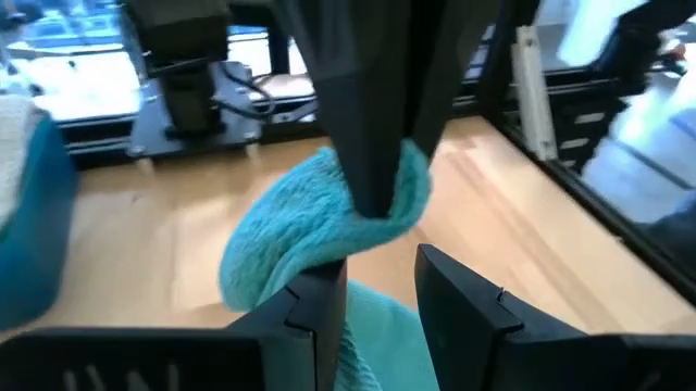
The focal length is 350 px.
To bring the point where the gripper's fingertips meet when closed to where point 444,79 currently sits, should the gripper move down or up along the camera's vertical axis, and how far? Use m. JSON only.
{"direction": "up", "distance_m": 0.045}

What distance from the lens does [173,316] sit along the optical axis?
24.3cm

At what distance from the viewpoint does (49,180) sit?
27.8cm

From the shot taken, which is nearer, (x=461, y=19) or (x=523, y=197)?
(x=461, y=19)

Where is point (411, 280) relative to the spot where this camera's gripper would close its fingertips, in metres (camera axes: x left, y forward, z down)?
(-0.037, 0.162, 0.045)

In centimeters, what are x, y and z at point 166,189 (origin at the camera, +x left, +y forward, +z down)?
(17.8, 33.8, -0.9)

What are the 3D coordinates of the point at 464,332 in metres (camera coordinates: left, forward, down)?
(-0.022, 0.067, 0.026)

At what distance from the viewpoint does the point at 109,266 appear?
0.27 meters

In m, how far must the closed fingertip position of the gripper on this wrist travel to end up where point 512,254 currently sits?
0.23

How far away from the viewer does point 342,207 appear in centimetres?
9.1

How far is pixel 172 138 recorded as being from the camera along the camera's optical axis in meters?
0.36

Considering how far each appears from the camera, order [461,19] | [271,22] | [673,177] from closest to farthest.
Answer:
[461,19], [271,22], [673,177]

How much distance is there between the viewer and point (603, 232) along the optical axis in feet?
1.05

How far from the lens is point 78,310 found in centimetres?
24.4

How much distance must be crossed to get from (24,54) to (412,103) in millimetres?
2970

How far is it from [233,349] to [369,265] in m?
0.25

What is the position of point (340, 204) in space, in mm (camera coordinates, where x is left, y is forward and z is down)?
(3, 92, 2)

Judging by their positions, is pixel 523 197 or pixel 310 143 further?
pixel 310 143

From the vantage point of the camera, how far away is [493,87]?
1.462ft

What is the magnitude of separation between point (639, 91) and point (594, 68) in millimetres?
73

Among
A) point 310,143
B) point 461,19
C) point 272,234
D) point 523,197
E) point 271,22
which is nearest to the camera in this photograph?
point 461,19

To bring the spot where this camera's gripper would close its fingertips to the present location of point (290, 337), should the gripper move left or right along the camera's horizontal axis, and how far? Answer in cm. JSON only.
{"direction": "left", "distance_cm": 1.8}

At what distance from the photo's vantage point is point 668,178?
69.51 inches

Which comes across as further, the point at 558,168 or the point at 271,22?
the point at 271,22

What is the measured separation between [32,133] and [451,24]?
349mm

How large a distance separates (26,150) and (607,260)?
0.48m

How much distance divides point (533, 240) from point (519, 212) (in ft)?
0.12
